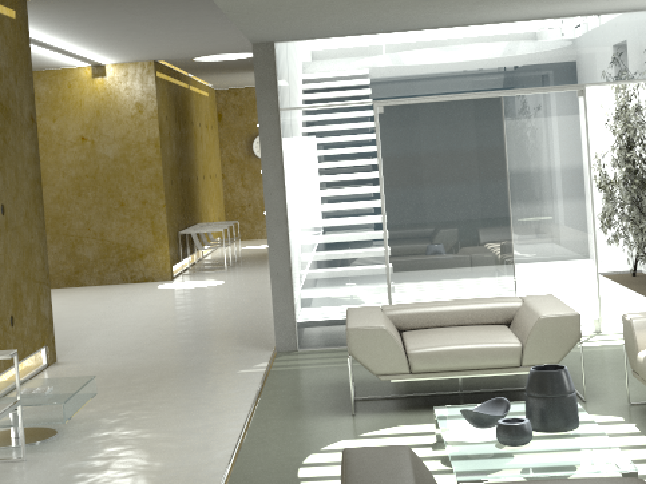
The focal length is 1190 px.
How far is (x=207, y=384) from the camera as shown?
9111 millimetres

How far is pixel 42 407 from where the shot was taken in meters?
7.73

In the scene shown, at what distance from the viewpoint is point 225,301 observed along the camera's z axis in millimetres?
14494

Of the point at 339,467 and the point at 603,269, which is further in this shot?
the point at 603,269

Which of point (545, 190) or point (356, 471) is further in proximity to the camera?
point (545, 190)

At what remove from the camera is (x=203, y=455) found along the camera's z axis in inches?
272

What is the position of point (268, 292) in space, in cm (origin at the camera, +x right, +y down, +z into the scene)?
(-71, 64, 1519)

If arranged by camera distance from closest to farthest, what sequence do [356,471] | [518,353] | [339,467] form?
[356,471]
[339,467]
[518,353]

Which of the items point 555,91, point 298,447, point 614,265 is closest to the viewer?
point 298,447

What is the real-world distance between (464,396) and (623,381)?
1.10 m

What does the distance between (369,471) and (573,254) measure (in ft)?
21.2

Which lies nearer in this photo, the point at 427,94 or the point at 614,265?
the point at 427,94

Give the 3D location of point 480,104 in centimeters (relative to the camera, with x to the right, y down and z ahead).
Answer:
(134, -117, 1020)

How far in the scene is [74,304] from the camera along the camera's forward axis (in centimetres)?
1540

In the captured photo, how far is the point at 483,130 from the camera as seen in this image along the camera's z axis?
10217 millimetres

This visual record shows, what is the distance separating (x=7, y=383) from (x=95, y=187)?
9763mm

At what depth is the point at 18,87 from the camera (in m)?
10.0

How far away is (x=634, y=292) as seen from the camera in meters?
11.6

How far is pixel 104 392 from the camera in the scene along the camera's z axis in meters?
9.07

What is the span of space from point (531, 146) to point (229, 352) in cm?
319

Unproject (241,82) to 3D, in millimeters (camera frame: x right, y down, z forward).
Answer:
(-1651, -3232, 23819)

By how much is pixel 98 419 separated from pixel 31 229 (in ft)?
8.70

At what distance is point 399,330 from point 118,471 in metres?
2.51
